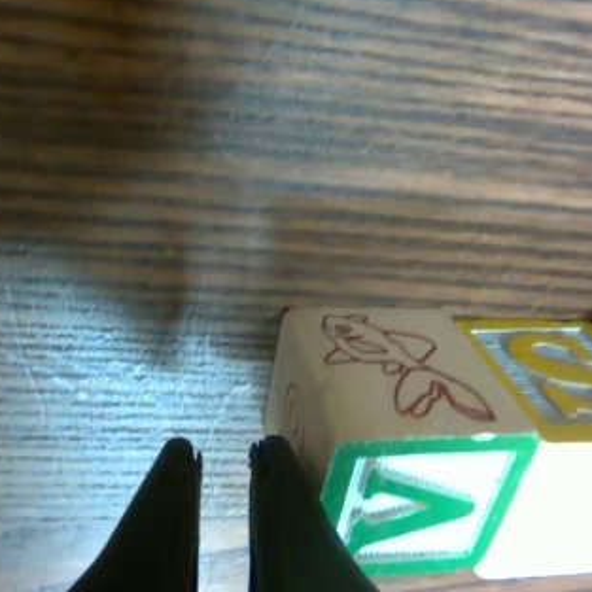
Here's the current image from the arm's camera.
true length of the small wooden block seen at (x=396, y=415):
44 millimetres.
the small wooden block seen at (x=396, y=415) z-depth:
83 millimetres.
